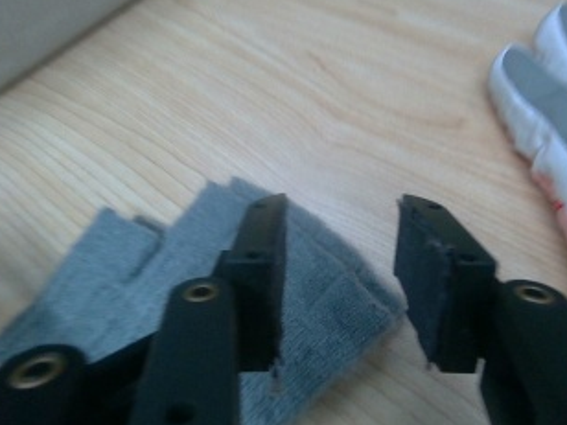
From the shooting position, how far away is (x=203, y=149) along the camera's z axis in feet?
0.674

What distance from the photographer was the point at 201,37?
253mm

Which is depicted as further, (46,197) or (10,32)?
(10,32)

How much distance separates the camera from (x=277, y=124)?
207 millimetres

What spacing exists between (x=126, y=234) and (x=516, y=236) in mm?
159

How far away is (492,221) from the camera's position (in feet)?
0.536

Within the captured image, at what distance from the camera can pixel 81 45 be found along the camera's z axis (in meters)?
0.266

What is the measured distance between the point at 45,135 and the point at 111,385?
0.208 m

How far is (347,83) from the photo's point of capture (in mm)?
216

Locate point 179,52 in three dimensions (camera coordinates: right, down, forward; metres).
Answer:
(-0.064, -0.098, 0.248)

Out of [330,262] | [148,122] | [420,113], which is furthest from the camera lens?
[148,122]

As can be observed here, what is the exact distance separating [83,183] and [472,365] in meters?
0.195

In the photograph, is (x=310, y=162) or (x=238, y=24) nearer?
(x=310, y=162)

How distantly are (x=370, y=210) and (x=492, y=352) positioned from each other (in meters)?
0.112

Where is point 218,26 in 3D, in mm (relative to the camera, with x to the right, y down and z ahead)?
(-41, -119, 257)

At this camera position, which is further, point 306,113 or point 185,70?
point 185,70

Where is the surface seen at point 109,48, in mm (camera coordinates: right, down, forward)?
(-111, -105, 259)

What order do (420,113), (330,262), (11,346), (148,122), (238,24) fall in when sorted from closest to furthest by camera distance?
(330,262)
(11,346)
(420,113)
(148,122)
(238,24)

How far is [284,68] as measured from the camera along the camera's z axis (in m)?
0.228

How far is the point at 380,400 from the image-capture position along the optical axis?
13.7 centimetres

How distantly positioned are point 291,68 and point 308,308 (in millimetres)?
152

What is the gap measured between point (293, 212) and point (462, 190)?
7.5cm

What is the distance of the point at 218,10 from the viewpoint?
26.6cm
